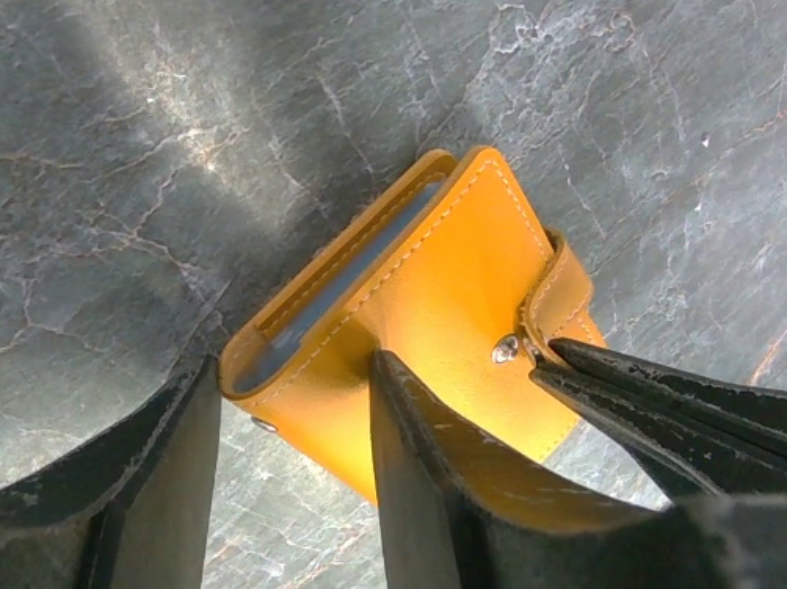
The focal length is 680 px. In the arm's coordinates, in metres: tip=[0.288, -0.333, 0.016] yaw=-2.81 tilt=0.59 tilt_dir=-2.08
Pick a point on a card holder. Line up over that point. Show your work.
Card holder: at (442, 284)
Where the gripper would land: (290, 367)
Error right in the picture ≈ 0.033 m
Error up in the picture ≈ 0.016 m
Picture right, in the arm's axes = (cos(yaw), sin(yaw)) = (cos(-2.81), sin(-2.81)) = (-0.946, -0.326)
Picture up, in the arm's axes = (-sin(yaw), cos(yaw)) = (0.326, -0.946)
Move = error right * picture right + error up * picture up = 0.033 * (-0.946, -0.326) + 0.016 * (0.326, -0.946) = (-0.026, -0.026) m
New position = tip + move = (0.288, -0.333) + (-0.026, -0.026) = (0.262, -0.359) m
Distance to move = sqrt((-0.026)^2 + (-0.026)^2) = 0.037 m
Already lined up (within 0.02 m)? 0.037 >= 0.02, so no
